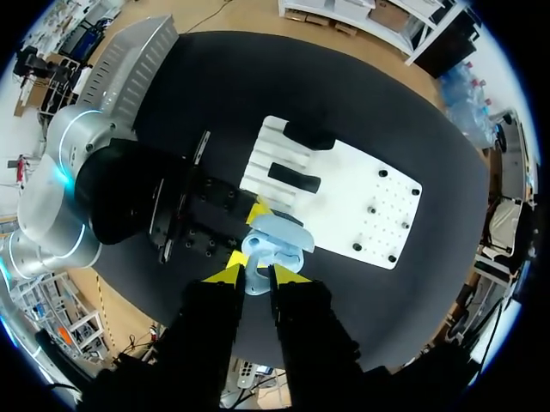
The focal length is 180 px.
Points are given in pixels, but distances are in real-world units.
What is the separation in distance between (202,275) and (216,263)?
0.04m

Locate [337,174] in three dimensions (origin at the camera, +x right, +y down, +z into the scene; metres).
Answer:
(0.105, -0.037, 0.246)

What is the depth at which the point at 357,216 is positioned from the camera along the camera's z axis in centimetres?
24.6

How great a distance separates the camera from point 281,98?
0.828 ft

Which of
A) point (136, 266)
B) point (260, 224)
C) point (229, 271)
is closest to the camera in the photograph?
point (229, 271)

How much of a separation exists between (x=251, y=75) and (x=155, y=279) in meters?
0.42

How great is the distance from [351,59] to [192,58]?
0.31m

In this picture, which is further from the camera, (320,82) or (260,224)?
(320,82)

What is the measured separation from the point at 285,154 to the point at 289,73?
0.487 ft

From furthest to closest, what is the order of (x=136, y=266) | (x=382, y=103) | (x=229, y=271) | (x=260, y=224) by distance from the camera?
(x=136, y=266) → (x=382, y=103) → (x=260, y=224) → (x=229, y=271)

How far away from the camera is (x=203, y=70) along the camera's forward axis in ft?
0.85

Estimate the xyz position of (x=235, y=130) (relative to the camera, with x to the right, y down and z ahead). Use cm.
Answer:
(-4.4, -10.8, 26.2)

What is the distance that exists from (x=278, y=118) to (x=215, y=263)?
25.1 centimetres

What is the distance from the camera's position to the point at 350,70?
0.774 ft

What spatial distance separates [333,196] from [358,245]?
0.08 m

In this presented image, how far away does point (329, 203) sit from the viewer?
249mm

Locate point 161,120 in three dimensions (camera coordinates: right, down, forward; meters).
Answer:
(-0.186, -0.146, 0.272)

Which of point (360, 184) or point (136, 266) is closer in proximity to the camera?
point (360, 184)

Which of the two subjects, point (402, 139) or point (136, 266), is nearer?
point (402, 139)

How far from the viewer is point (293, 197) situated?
0.25 m

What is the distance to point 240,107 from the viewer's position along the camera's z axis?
259 mm

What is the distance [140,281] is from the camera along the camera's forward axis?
301 mm

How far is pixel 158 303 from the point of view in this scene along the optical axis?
0.987ft
